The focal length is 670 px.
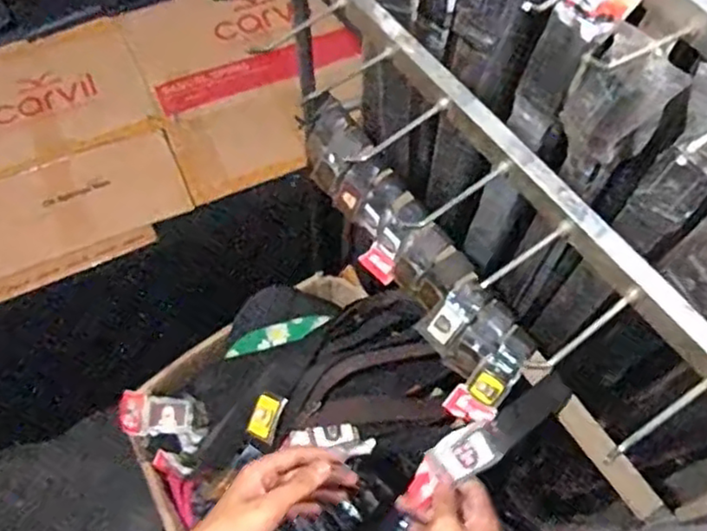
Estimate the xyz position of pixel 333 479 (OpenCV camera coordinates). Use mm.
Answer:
(-19, 195, 610)

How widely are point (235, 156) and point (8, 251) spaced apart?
37.7 centimetres

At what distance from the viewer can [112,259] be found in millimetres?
1043

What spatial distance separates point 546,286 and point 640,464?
0.890 feet

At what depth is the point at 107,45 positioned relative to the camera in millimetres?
1192

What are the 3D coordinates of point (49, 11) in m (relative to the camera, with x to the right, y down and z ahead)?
(-0.527, -0.440, 1.158)

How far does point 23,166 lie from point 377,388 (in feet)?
2.314

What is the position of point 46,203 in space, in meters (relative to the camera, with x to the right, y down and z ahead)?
(-0.485, -0.098, 1.054)

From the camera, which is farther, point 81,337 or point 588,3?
point 81,337

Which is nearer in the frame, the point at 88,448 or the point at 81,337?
the point at 81,337

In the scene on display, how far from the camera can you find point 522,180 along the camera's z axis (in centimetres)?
51.3

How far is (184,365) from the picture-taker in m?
0.889

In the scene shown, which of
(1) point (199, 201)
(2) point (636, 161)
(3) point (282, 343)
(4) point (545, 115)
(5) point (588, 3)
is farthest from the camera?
(1) point (199, 201)

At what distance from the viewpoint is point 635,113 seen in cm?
47.3

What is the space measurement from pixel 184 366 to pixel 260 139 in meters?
0.424

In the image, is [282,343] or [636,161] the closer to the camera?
[636,161]

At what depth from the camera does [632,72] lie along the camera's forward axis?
0.450 m

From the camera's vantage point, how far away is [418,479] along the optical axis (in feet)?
2.032

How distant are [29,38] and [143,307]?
517 millimetres

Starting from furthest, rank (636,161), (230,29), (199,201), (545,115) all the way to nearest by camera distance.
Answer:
1. (230,29)
2. (199,201)
3. (545,115)
4. (636,161)

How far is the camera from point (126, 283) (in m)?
1.081

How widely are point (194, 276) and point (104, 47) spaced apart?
1.468ft

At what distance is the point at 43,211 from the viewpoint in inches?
41.40
